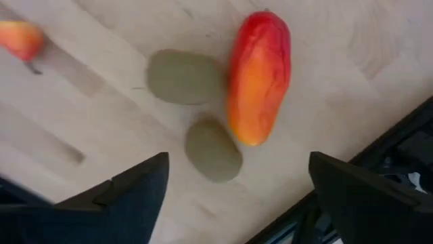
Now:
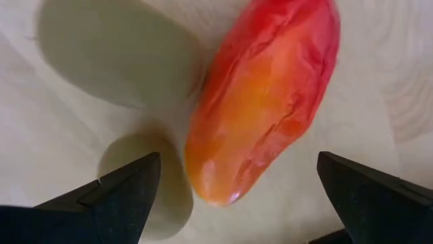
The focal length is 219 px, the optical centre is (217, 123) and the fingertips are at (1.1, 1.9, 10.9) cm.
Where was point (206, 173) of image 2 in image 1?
[241, 128]
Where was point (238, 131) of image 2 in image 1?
[250, 99]
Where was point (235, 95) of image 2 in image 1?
[244, 82]
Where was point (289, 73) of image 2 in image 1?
[266, 61]
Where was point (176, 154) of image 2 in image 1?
[223, 127]
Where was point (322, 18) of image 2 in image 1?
[273, 30]
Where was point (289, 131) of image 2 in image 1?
[277, 90]
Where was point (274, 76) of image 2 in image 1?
[259, 66]
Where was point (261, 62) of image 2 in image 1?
[251, 61]
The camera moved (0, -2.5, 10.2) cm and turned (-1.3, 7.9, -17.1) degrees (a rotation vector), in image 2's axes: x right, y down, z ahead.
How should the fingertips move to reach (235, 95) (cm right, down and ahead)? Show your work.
Same point in image 1: (244, 82)
Lens distortion: small, but there's too little parallax to triangulate reliably
Depth by eye ~ 11.5 cm
Right of the camera = (x - centre x) * depth / focal length = (235 - 217) * 11.5 / 219 = 0.9 cm
Down from the camera = (y - centre y) * depth / focal length = (95 - 123) * 11.5 / 219 = -1.5 cm
From the fingertips = (right, down, depth) - fingertips = (0.9, -1.5, 11.5) - (1.1, 1.9, 10.9) = (-0.2, -3.4, 0.6) cm
Is that point where the fingertips would close? no
